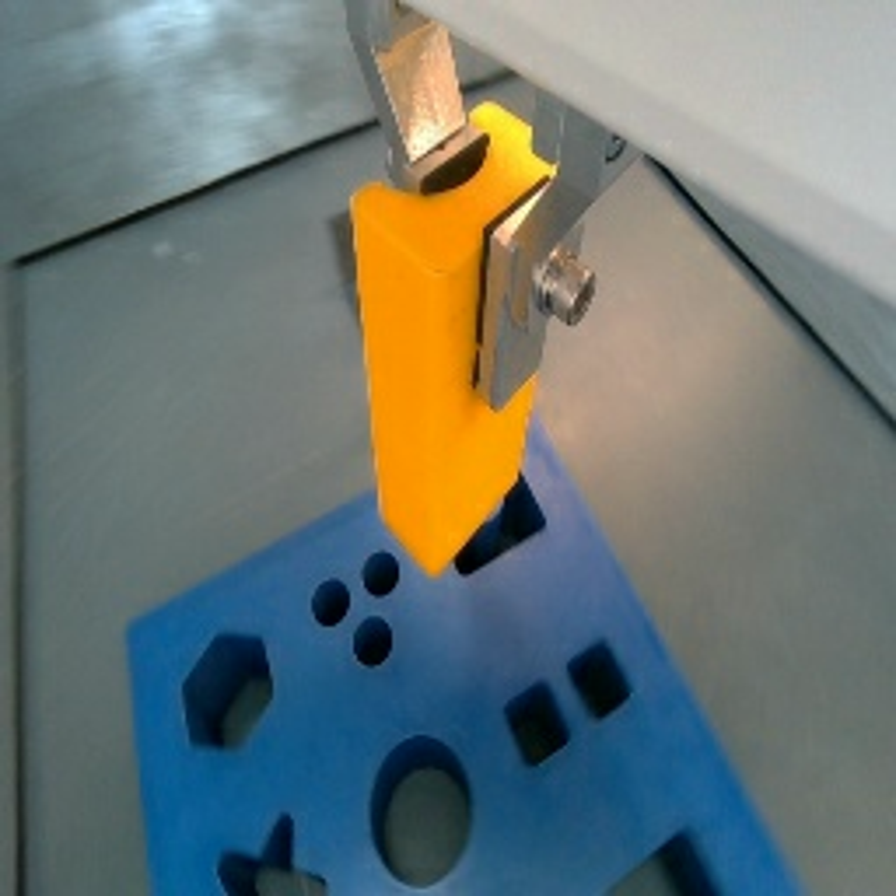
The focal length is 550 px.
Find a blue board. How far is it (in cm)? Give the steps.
Position in the image: (281, 701)
Edges: (131, 661), (670, 661)
Size in the image = 670 - 131 = 539 px
Real size ≈ 25.2 cm
Distance from the camera = focal length · real size / size in the image = 550 · 25.2 / 539 = 25.7 cm
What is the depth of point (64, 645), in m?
0.315
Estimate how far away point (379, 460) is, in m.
0.173
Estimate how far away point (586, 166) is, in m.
0.102
